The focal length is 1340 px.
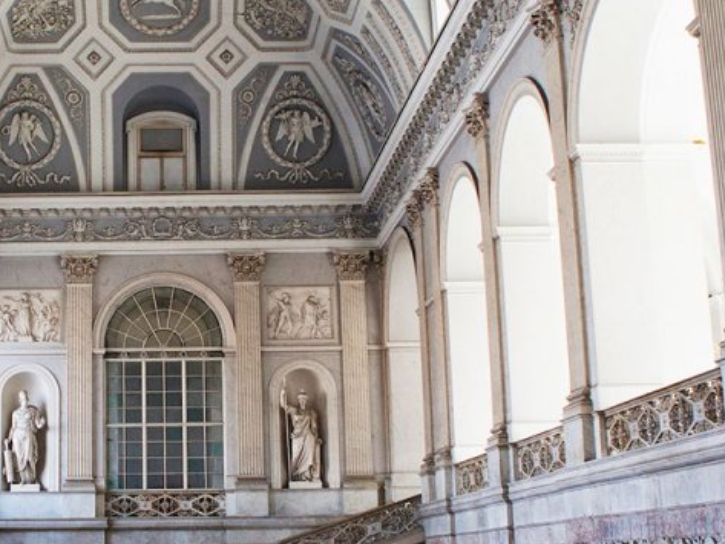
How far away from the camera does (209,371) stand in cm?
2536

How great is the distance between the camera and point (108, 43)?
1001 inches

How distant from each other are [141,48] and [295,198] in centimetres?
417

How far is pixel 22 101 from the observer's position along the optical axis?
2542 centimetres

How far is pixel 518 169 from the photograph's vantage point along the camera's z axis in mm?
17330

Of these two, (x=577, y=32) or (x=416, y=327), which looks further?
(x=416, y=327)

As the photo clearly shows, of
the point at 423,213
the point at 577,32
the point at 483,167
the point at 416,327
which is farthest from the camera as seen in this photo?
the point at 416,327

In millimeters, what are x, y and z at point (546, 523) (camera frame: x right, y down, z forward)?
(2022, 2810, 15370)

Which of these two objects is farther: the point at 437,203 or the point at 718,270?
the point at 718,270

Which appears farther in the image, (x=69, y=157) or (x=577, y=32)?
(x=69, y=157)

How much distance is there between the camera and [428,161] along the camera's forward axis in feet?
69.9

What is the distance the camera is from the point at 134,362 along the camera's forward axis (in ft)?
82.8

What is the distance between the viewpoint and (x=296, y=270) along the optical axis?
25.8 m

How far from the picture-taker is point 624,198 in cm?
1444

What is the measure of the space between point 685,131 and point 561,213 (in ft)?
5.28

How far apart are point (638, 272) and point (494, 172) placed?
352cm

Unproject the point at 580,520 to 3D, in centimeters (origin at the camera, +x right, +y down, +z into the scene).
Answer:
(221, 256, 1425)

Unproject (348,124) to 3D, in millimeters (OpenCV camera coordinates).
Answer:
(-289, -2862, 26271)

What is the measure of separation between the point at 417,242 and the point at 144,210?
6089 mm

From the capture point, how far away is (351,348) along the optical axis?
2536 centimetres

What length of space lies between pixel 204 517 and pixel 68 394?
342 centimetres

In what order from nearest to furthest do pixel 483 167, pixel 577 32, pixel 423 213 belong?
pixel 577 32
pixel 483 167
pixel 423 213

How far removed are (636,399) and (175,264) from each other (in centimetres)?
1397
